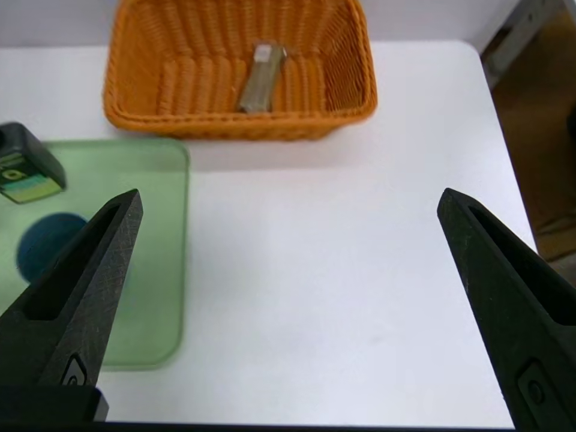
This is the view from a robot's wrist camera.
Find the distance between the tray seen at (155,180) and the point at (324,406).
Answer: 31.6 cm
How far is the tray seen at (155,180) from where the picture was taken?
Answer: 46.5 cm
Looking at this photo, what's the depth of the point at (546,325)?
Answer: 7.6 cm
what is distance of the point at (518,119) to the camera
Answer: 150.5 cm
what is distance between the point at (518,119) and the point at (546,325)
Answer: 167.8 cm
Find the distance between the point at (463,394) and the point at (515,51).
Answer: 80.2 cm
